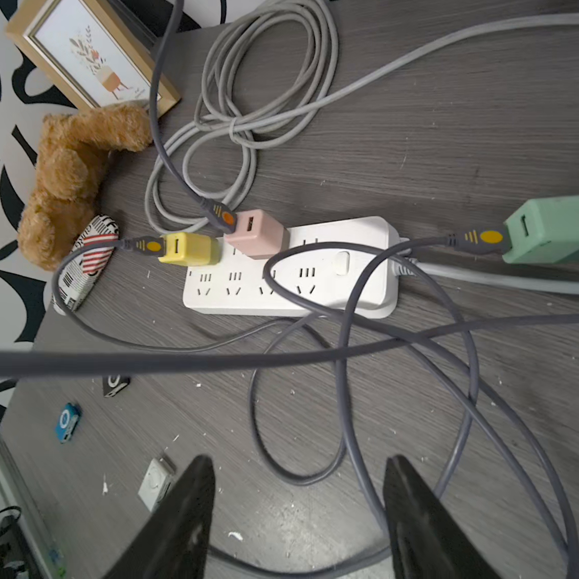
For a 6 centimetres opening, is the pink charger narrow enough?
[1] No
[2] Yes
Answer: [2]
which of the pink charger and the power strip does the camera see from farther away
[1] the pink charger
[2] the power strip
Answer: [2]
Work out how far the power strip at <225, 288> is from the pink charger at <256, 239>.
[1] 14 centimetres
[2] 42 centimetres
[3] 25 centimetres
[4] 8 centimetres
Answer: [4]
